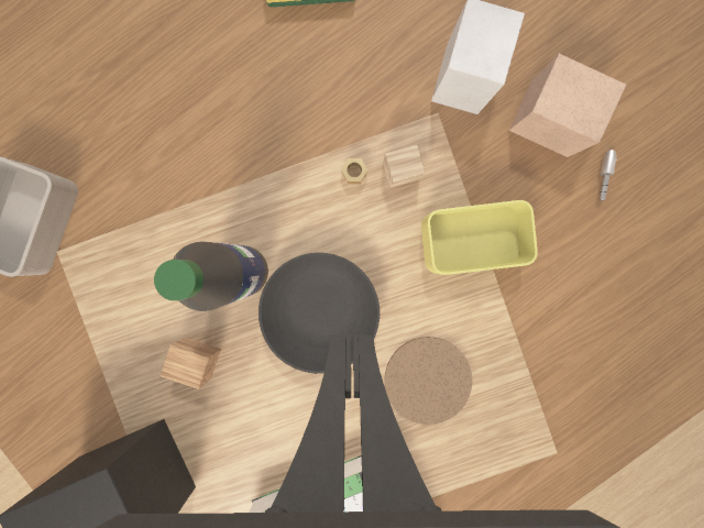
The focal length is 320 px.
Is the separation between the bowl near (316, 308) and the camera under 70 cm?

yep

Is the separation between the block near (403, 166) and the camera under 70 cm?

yep

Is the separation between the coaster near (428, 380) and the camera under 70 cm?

yep

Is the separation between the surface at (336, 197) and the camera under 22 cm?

nope

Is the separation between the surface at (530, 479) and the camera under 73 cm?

yep

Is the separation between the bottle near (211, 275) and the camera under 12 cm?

nope

